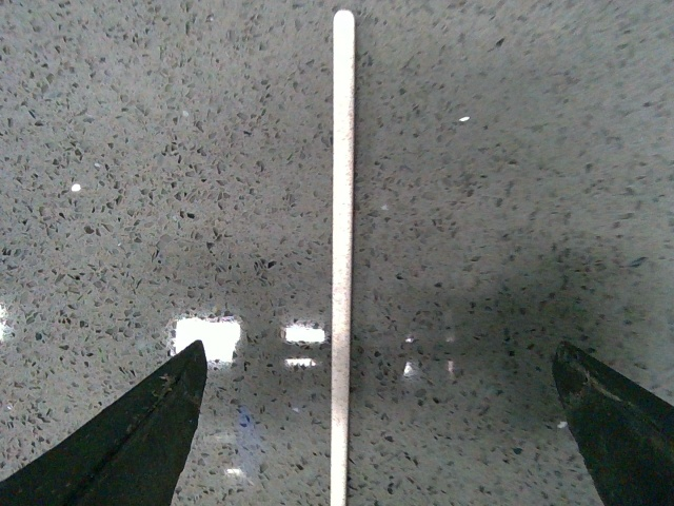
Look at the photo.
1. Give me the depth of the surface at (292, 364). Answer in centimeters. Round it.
15 centimeters from the camera.
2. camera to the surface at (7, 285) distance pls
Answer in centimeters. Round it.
Roughly 15 centimeters.
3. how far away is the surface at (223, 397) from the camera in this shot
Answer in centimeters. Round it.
15 centimeters, roughly.
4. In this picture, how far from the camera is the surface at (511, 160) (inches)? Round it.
Estimated at 6 inches.
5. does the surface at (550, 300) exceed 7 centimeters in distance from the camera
yes
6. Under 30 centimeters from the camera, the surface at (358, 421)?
yes
